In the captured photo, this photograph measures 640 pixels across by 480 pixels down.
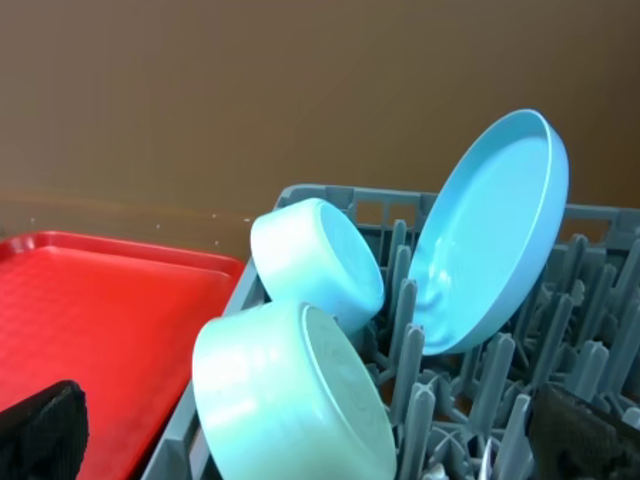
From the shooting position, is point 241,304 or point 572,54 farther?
point 572,54

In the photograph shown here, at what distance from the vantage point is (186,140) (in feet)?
2.010

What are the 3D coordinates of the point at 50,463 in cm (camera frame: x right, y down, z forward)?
(-4.8, 4.0, 8.1)

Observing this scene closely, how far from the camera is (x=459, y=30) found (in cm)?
51.6

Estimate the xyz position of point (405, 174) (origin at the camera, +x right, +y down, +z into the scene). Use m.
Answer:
(0.108, -0.083, 0.591)

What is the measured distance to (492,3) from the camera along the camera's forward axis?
1.643 feet

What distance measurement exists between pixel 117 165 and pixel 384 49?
0.393m

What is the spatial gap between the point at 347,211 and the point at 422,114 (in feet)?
0.587

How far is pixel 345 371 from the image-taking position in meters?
0.222

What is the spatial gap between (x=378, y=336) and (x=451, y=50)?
343 mm

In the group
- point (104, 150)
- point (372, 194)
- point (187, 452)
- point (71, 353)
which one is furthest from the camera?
point (104, 150)

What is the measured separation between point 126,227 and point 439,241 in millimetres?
399

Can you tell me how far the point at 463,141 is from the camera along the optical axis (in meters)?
0.565

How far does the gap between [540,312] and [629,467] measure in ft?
1.171

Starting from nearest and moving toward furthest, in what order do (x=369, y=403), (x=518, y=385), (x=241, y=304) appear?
(x=369, y=403), (x=241, y=304), (x=518, y=385)

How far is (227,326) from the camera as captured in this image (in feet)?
0.688

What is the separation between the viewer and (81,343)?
38.1 centimetres

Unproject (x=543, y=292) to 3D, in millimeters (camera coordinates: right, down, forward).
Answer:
(190, 45, 398)

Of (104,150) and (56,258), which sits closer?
(56,258)

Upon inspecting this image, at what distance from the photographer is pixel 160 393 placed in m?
0.335

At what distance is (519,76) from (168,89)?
1.398 feet

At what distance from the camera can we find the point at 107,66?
586 millimetres

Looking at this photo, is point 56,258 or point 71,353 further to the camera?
point 56,258
